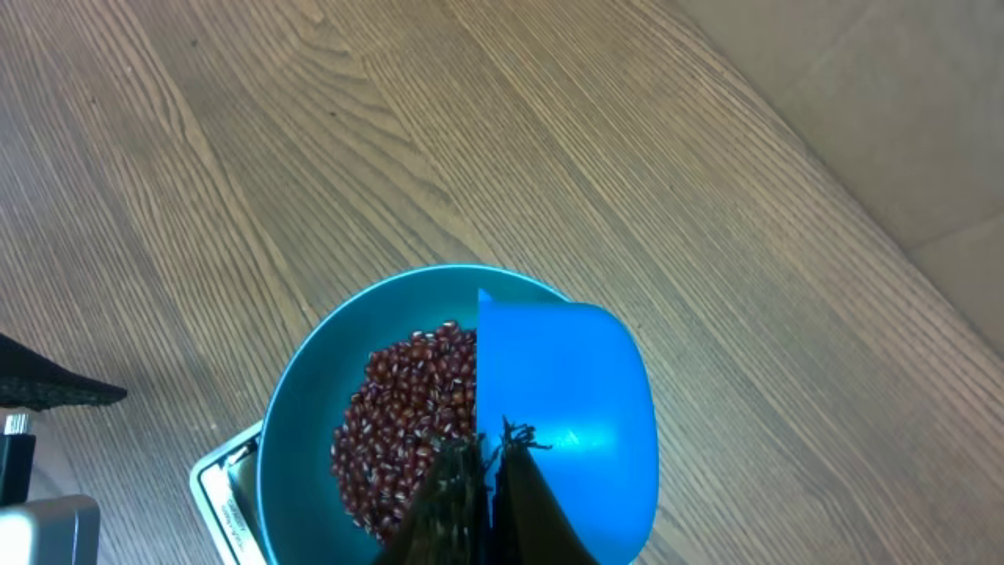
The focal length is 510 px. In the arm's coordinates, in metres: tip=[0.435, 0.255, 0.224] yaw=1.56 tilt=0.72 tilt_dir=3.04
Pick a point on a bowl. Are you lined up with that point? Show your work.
Bowl: pixel (427, 297)
Spot straight below the gripper: (469, 442)
Offset right in the picture ≈ -0.025 m
Offset up in the picture ≈ 0.071 m
Picture right, in the arm's axes = (cos(yaw), sin(yaw)) = (cos(1.56), sin(1.56)) = (0.011, 1.000)
Picture up, in the arm's axes = (-sin(yaw), cos(yaw)) = (-1.000, 0.011)
Move = offset right × picture right + offset up × picture up = -0.025 × (0.011, 1.000) + 0.071 × (-1.000, 0.011) = (-0.071, -0.024) m
New position = tip + move = (0.435, 0.255) + (-0.071, -0.024) = (0.364, 0.231) m
Distance to move = √((-0.071)² + (-0.024)²) = 0.075 m
Lined up (within 0.02 m)? 0.075 ≥ 0.02, so no
